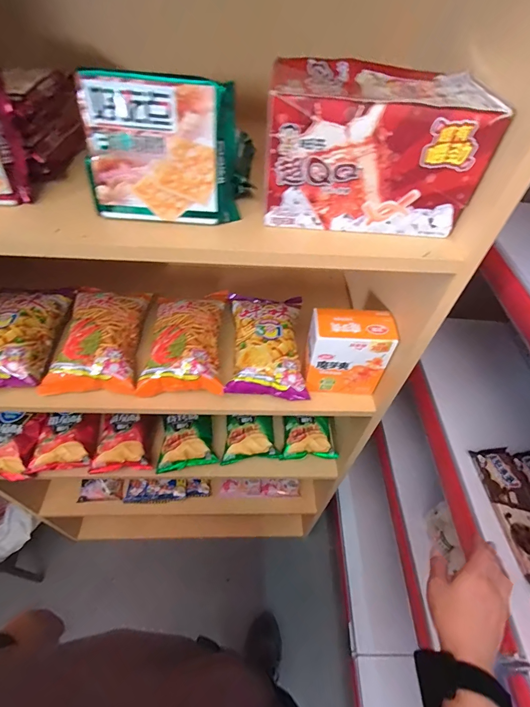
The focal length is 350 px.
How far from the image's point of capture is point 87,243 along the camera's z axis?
35.7cm

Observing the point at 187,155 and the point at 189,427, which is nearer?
the point at 187,155

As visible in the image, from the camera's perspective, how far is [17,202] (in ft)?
1.239

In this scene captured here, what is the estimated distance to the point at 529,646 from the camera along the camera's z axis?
511 mm

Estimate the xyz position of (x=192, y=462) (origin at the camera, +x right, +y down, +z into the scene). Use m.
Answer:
(-0.167, 0.250, 0.818)

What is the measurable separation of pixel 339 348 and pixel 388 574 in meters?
0.930

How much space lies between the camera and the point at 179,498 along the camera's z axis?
108.5cm

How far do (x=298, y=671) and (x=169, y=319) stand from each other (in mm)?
1153

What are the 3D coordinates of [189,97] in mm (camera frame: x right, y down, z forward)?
(-67, -226, 307)

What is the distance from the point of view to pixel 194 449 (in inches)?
31.96

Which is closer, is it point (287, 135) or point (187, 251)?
point (287, 135)

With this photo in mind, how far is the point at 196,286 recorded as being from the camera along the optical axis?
854 mm

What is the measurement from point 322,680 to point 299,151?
4.433 ft

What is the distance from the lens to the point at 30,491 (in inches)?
39.76

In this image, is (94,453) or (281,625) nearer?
(94,453)

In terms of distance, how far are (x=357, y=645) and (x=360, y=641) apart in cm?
1.5

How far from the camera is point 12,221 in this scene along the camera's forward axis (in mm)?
353

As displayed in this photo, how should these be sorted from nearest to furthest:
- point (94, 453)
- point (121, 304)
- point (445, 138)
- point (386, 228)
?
1. point (445, 138)
2. point (386, 228)
3. point (121, 304)
4. point (94, 453)

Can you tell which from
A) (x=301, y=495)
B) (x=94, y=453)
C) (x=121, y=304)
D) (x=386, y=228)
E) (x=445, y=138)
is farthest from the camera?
(x=301, y=495)

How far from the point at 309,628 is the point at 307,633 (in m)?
0.014

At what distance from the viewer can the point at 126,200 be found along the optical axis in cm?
36.2

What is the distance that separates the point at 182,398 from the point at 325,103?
1.513 feet

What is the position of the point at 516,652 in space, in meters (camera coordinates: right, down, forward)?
(0.356, 0.423, 0.501)
